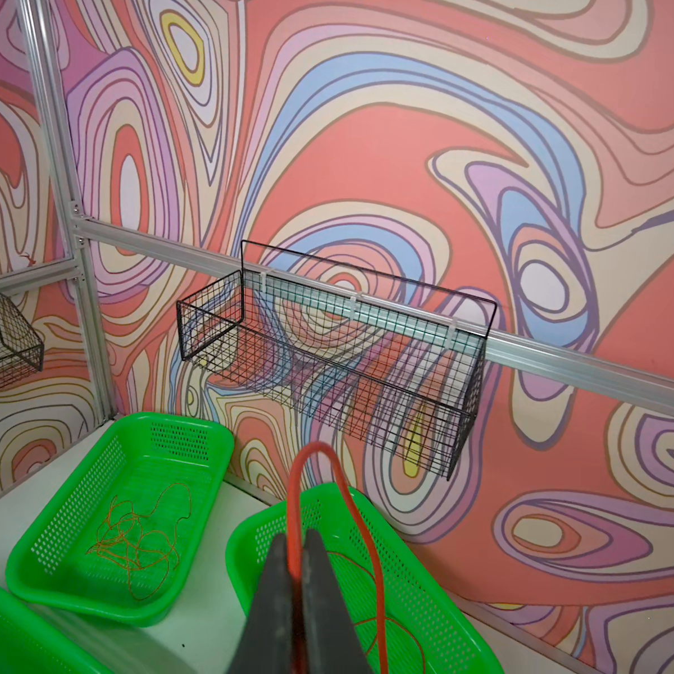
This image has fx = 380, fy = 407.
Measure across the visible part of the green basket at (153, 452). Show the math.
True span ≈ 37.5 cm
Edge pixels: (81, 613), (154, 413)
Span in pixels = sqrt((154 - 81)^2 + (613 - 413)^2) = 213 px
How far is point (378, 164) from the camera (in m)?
0.499
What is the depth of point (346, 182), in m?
0.527
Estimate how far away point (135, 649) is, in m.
0.552
